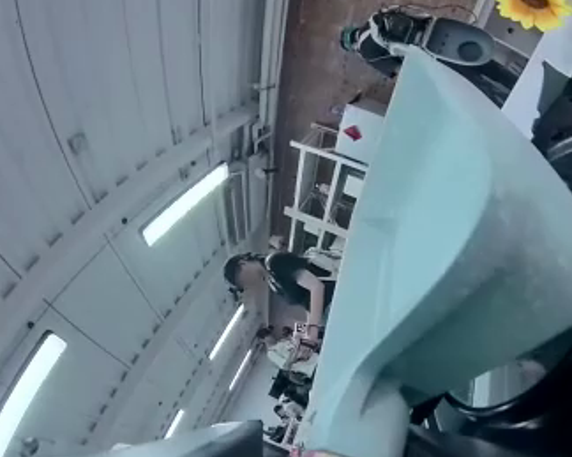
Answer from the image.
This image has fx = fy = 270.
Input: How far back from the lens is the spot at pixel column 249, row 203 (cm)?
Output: about 420.9 cm
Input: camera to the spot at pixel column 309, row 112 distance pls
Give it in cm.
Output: about 353.6 cm
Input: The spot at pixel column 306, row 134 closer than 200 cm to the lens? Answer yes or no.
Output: no
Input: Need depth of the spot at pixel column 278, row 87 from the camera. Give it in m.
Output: about 3.409 m
